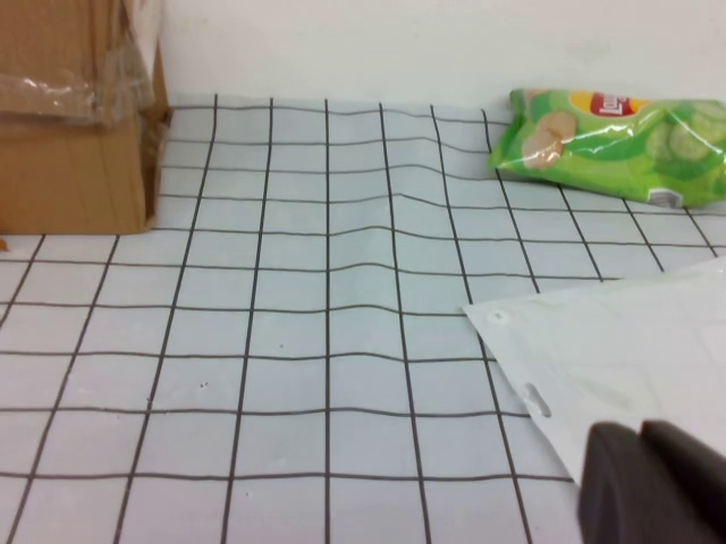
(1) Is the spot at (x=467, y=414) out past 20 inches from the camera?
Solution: No
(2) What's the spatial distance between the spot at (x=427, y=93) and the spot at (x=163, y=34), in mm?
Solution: 210 millimeters
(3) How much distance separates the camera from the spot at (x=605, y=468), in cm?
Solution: 10.1 centimeters
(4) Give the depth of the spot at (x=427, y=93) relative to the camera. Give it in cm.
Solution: 56.2 centimeters
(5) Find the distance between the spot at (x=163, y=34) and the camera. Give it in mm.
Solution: 512 millimeters
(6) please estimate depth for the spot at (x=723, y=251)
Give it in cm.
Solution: 47.0 centimeters
